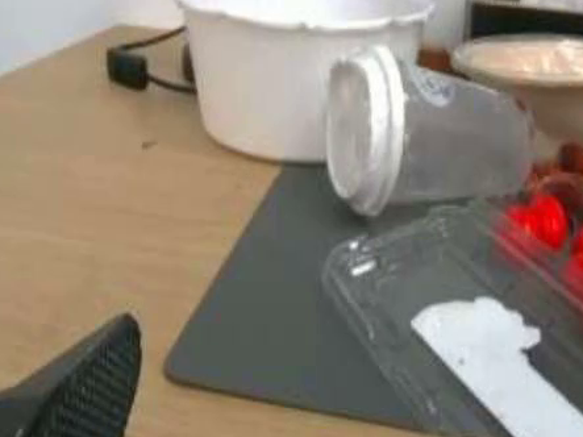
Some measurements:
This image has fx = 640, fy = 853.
Need depth of point (354, 403) from the camera. Measure in cm. The depth is 28.5 centimetres.
Please compute the straight-line distance between point (566, 304) and point (98, 245). Measure in cm. About 27.5 centimetres, straight-line.
Point (203, 116) — depth? Measure in cm. Somewhere near 56.7 centimetres.
am i right that point (519, 141) is further from camera than point (566, 304)
Reply YES or NO. YES
Say the depth of point (98, 245). Measure in cm. Around 40.5 centimetres.
Say the depth of point (200, 145). Measure in cm. The camera is 55.4 centimetres from point (200, 145).
Estimate depth: point (388, 74). Measure in cm. Estimated at 40.0 centimetres.
